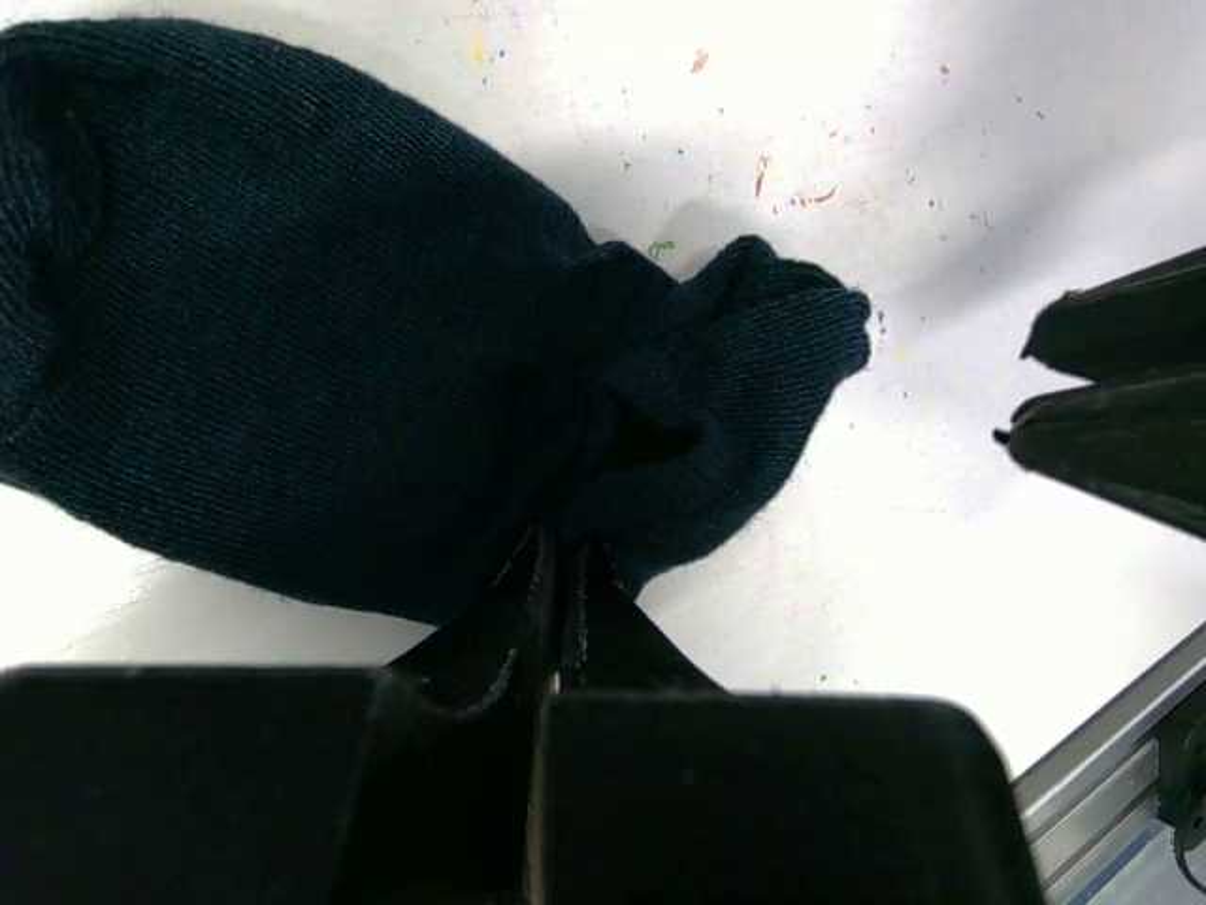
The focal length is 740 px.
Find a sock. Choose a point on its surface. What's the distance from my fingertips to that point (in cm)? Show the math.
Where the fingertips would meet: at (570, 545), depth ~ 14.9 cm
Sock: at (321, 353), depth ~ 11.9 cm
Ahead = object depth - fingertip depth = 11.9 - 14.9 = -3.0 cm
Right of the fingertips ~ -3.9 cm
Down from the fingertips ~ -3.4 cm
Distance = sqrt(ahead**2 + right**2 + down**2) = sqrt((-3.0)**2 + (-3.9)**2 + (-3.4)**2) = 6.0 cm
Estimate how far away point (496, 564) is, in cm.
14.1
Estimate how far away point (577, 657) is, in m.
0.085
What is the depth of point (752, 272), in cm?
13.6
